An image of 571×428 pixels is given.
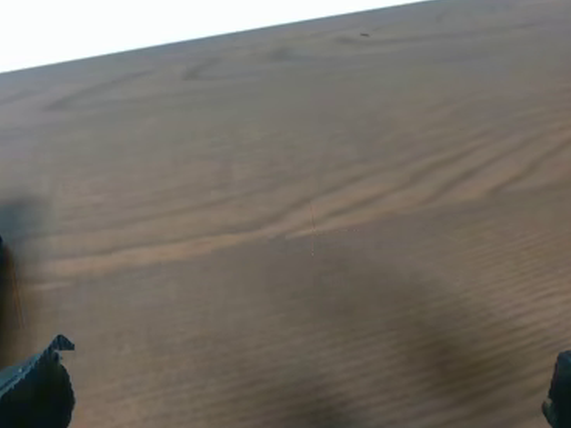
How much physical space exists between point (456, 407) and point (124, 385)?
16.7 cm

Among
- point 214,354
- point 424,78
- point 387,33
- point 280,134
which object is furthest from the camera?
point 387,33

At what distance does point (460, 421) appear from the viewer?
0.755ft

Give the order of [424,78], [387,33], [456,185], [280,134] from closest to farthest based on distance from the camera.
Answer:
[456,185] → [280,134] → [424,78] → [387,33]

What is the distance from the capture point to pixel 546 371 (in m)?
0.24

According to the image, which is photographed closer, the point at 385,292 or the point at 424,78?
the point at 385,292

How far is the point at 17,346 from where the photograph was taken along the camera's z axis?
11.46 inches

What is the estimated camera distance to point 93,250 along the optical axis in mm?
343

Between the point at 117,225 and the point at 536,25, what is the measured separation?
0.47 m

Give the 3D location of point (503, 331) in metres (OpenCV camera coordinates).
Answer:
(0.115, 0.062, 0.261)

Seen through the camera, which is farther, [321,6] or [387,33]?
[321,6]

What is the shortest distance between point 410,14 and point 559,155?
11.38 inches

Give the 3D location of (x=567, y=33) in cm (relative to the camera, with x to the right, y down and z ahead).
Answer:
(29.0, -18.6, 50.2)

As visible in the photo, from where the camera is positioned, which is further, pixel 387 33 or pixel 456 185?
pixel 387 33

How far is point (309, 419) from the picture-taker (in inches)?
9.43

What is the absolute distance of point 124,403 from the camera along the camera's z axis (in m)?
0.26

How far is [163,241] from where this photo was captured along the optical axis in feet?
1.12

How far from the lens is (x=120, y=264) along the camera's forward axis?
0.33 meters

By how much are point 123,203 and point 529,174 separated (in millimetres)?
295

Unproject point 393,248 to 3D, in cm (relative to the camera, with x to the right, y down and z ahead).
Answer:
(6.8, 2.2, 31.3)

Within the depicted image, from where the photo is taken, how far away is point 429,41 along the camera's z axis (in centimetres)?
51.9

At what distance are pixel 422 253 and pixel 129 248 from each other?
0.19 m

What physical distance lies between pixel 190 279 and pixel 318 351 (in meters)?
0.10
